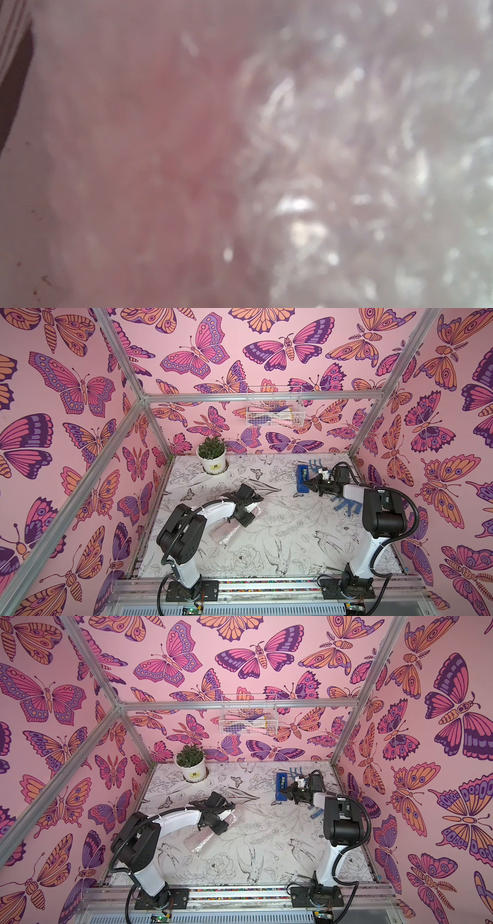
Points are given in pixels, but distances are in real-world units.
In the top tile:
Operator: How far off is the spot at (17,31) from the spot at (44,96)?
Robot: 17 mm
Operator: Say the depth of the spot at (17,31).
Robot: 104 mm
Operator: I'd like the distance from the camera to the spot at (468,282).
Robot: 101 mm
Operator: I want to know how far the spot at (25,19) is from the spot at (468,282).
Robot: 137 mm
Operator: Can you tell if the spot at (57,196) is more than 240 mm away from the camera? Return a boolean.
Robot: false
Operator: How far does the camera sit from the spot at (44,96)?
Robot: 103 mm
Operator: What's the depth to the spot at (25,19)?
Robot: 104 mm
